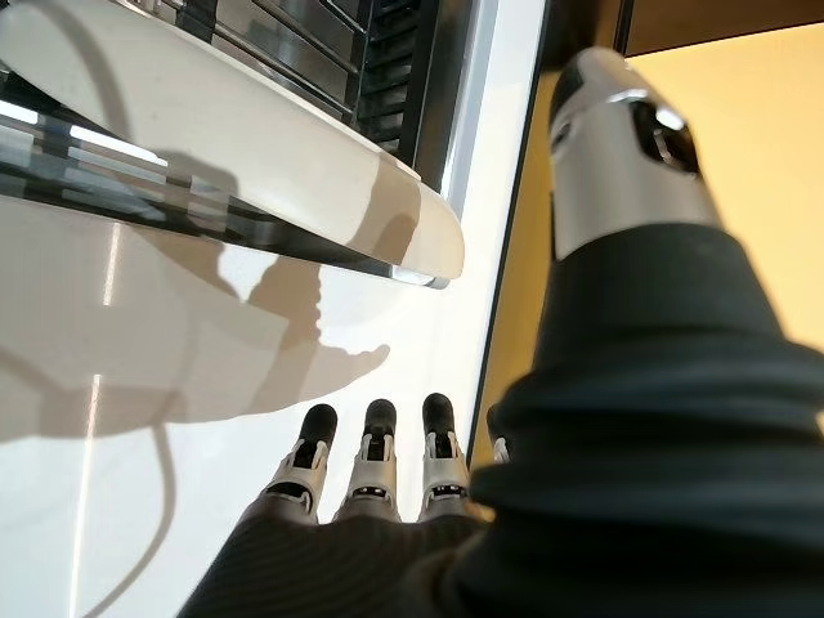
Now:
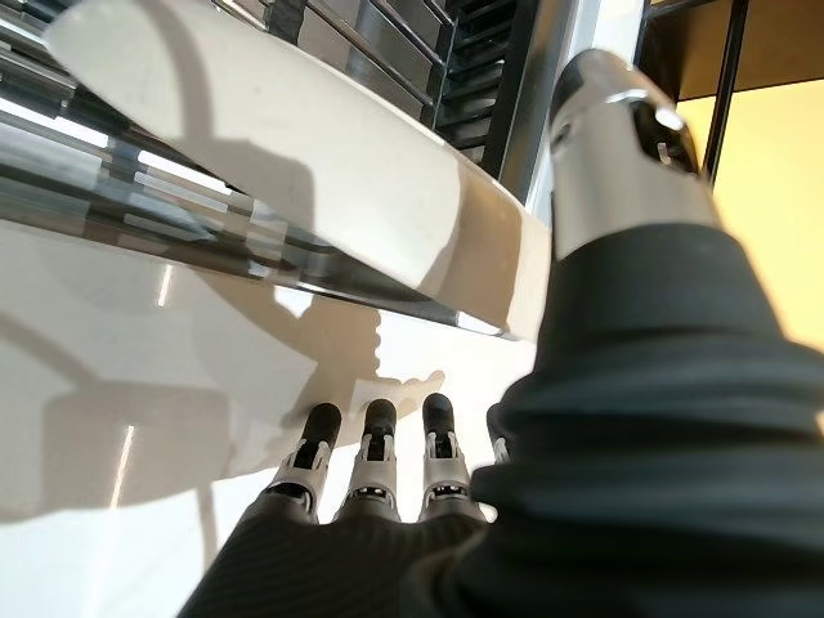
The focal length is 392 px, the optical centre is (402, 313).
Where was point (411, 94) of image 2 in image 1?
[335, 63]
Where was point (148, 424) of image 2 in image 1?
[111, 363]
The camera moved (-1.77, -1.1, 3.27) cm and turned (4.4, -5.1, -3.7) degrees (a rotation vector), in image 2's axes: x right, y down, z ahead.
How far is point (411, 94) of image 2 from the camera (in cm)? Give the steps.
Same point in image 1: (335, 63)
Lens distortion: small
Corrected for the turn = (335, 63) rotated by (-4.4, 5.1, 3.7) degrees = (387, 103)
Disparity in x = 387 - 411 = -24 px
Pixels from centre = 387 - 402 = -15 px
Depth = (focal length * move right - pixels from centre * move ahead) / disparity = (392 * (-1.77) - (-15) * 3.27) / (-24) = (-693.84 - (-49.05)) / (-24) = -644.79 / (-24) = 26.9 cm
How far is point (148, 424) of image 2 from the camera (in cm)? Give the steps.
Same point in image 1: (111, 363)
Lens distortion: small
Corrected for the turn = (111, 363) rotated by (-4.4, 5.1, 3.7) degrees = (156, 373)
Disparity in y = 373 - 424 = -51 px
Pixels from centre = 373 - 313 = 60 px
Depth = (focal length * move down - pixels from centre * move ahead) / disparity = (392 * (-1.1) - 60 * 3.27) / (-51) = (-431.2 - 196.2) / (-51) = -627.4 / (-51) = 12.3 cm
